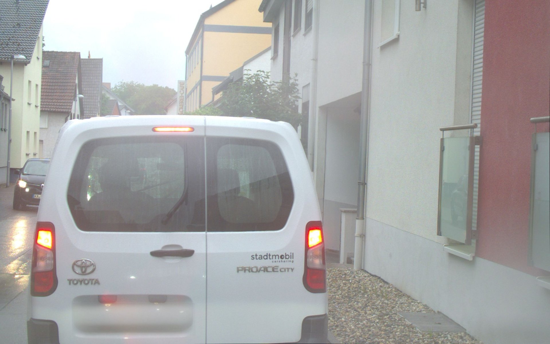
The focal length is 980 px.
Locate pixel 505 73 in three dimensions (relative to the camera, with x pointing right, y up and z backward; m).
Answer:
(1.92, 0.78, -8.11)

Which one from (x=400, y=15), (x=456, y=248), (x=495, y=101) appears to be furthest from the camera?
(x=400, y=15)

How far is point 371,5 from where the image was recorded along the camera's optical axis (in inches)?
581

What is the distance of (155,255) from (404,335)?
396 centimetres

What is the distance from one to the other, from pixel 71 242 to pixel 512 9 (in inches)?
170

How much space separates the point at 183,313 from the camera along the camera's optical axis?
17.9ft

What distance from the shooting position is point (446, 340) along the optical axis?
27.9ft

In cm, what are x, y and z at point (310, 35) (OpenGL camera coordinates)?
(88, 311, -2313)

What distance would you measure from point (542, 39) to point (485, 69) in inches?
78.9

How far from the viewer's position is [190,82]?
240 ft

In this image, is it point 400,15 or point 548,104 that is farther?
point 400,15

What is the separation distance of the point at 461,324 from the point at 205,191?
174 inches

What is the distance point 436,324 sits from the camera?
9251 millimetres

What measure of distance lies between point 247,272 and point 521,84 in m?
3.19

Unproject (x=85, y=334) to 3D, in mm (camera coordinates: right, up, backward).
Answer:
(-1009, -887, -5276)

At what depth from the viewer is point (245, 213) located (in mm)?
5634

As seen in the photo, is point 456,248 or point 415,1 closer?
point 456,248

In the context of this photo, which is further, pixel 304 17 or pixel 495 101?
pixel 304 17

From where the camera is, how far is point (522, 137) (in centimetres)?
761

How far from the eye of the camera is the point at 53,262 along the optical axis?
17.9 feet

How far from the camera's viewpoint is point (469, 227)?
9.23 meters

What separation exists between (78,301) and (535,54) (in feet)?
12.9

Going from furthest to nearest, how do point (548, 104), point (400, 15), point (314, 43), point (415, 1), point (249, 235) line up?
point (314, 43) > point (400, 15) > point (415, 1) > point (548, 104) > point (249, 235)
